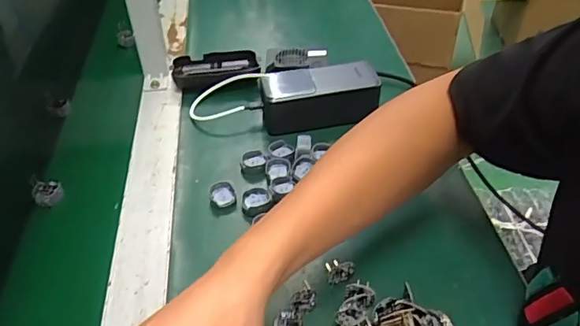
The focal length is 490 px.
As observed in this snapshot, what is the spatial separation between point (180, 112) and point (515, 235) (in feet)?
3.067

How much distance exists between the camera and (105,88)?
629 millimetres

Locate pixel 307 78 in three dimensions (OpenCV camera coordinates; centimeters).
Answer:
(2.0, -9.3, 54.4)

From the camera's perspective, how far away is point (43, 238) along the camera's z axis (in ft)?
1.547

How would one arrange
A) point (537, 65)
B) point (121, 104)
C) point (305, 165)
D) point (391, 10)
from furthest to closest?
point (391, 10)
point (121, 104)
point (305, 165)
point (537, 65)

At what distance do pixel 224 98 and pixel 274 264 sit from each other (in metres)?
0.329

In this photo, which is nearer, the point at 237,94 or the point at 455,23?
the point at 237,94

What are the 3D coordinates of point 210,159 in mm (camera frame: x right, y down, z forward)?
(-85, -4, 530)

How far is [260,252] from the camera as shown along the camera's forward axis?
316 mm

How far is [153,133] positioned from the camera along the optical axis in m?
0.555

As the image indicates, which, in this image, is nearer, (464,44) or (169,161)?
(169,161)

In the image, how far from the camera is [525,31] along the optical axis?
1703 mm

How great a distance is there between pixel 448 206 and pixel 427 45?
1191 mm

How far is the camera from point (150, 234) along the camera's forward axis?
456 mm

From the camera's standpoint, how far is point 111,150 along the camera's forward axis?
0.543m

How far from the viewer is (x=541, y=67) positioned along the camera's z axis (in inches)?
12.37

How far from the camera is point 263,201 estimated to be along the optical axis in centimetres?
47.2

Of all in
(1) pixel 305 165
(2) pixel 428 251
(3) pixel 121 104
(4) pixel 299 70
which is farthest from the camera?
(3) pixel 121 104

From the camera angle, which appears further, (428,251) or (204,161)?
(204,161)

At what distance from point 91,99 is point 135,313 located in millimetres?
318

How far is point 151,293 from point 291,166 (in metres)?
0.184

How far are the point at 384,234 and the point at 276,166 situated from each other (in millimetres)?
131

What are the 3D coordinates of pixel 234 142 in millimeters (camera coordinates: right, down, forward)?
(-62, -23, 551)
